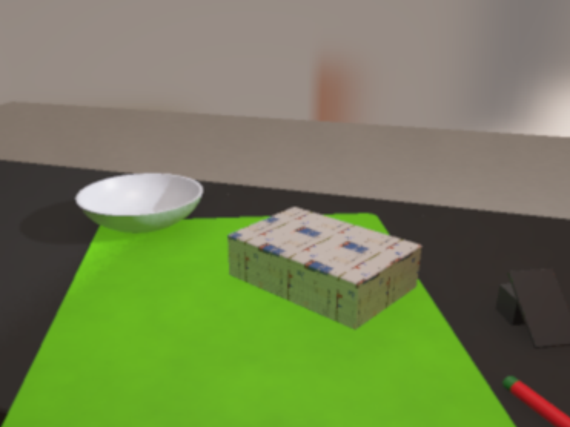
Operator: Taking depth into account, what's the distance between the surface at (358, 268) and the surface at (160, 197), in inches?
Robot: 14.7
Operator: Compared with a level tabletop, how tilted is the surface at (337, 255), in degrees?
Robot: 0
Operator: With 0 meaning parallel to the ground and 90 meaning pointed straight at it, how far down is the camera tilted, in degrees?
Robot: 21
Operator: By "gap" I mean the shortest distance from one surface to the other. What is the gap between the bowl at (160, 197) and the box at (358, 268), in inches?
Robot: 4.5
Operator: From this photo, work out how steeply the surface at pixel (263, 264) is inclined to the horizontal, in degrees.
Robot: 90
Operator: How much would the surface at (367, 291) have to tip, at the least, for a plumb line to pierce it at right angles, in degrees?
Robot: 90
